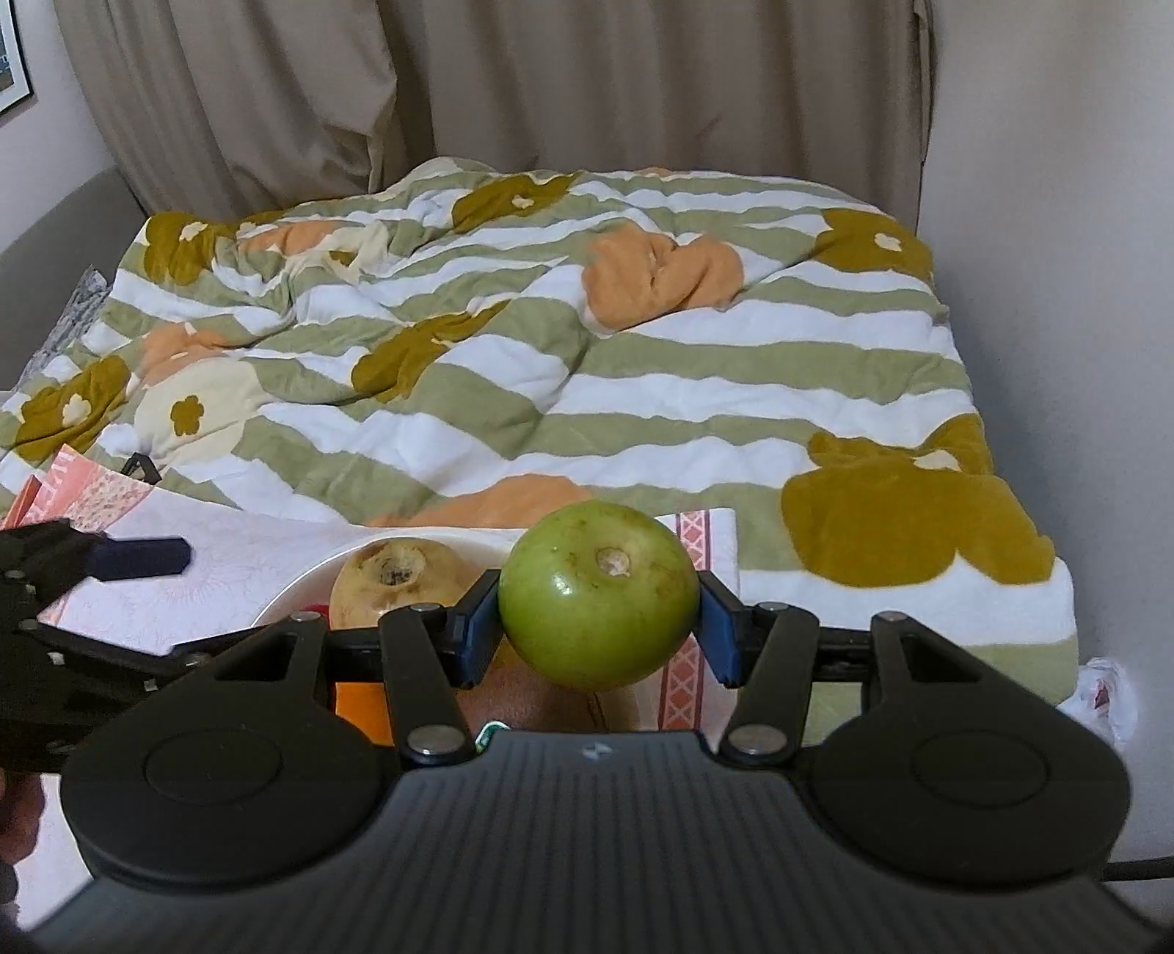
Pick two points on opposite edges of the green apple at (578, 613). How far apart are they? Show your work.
Actual size: about 4.3 cm
Edge pixels: (529, 664), (665, 527)
Size in the image = sqrt((665 - 529)^2 + (664 - 527)^2) = 193 px
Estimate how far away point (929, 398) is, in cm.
50.2
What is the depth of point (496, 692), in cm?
17.6
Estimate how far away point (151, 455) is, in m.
0.640
